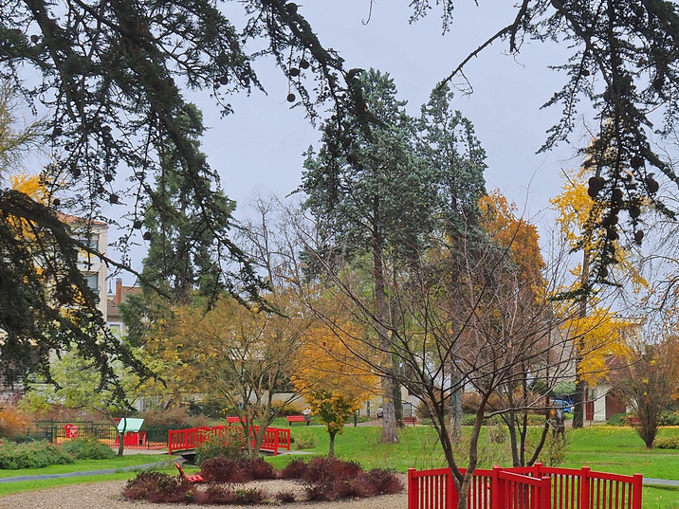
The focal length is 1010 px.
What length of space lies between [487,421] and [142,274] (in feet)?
59.1

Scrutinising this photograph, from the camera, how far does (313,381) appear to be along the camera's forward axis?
97.6 ft

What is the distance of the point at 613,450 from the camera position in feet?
107

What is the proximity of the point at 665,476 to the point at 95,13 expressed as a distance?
20.3 m

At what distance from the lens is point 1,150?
2683cm

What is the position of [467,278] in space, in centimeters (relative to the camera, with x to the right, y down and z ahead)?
(207, 39, 1616)

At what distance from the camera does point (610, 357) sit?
3229 cm

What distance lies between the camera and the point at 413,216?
1803 cm

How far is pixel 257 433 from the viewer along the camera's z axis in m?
28.2

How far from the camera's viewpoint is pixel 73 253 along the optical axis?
285 inches

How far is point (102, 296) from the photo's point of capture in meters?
8.15

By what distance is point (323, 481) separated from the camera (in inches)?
858

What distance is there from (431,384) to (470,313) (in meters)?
1.08

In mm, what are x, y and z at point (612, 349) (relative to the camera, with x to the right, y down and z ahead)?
(6500, 2265, 23411)

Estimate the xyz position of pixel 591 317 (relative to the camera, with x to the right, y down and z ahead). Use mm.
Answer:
(5234, 1303, 20464)

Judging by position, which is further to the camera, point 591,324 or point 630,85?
point 591,324

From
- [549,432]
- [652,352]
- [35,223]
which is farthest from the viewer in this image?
[652,352]

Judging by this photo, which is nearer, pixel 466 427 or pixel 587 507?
pixel 587 507

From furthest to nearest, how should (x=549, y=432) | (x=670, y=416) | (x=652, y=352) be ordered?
(x=670, y=416) → (x=652, y=352) → (x=549, y=432)

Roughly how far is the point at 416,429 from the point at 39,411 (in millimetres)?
15196

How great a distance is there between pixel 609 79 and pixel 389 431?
3382 cm

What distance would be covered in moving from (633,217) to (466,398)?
27.9 meters
